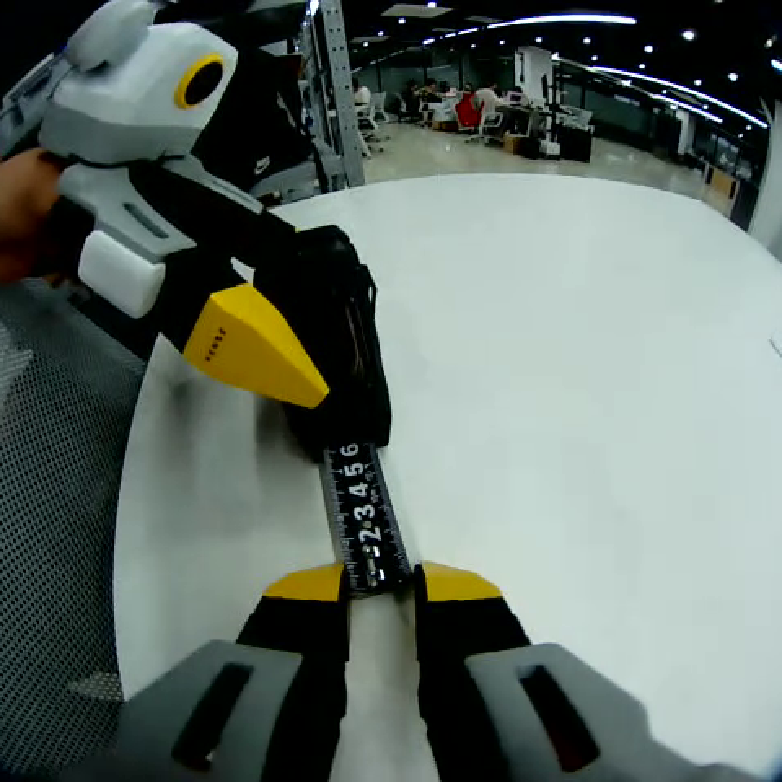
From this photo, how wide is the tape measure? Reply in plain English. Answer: I'd say 0.9 inches.
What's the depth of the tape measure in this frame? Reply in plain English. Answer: 5.0 inches, roughly.
